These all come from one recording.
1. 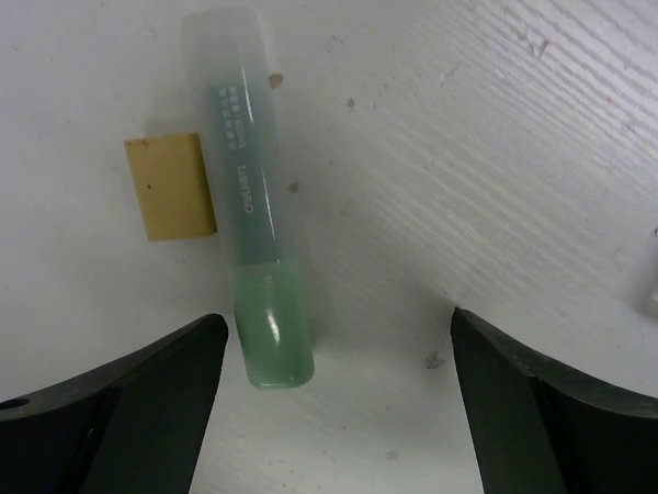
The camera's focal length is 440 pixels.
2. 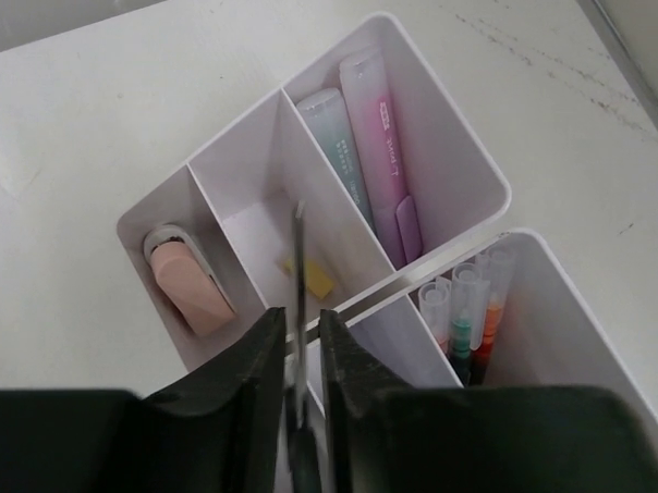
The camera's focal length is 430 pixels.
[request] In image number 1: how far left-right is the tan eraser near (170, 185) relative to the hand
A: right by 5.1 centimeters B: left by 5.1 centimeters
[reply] B
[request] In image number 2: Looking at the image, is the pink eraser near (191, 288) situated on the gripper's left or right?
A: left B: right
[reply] A
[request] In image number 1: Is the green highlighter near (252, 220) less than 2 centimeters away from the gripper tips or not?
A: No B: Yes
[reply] A
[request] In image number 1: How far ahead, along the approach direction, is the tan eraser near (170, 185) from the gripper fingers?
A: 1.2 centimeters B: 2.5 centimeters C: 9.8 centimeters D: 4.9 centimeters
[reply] B
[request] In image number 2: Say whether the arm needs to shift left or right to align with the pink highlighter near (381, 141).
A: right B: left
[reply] A
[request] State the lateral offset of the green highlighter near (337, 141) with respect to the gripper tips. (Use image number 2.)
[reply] Right by 1.4 centimeters
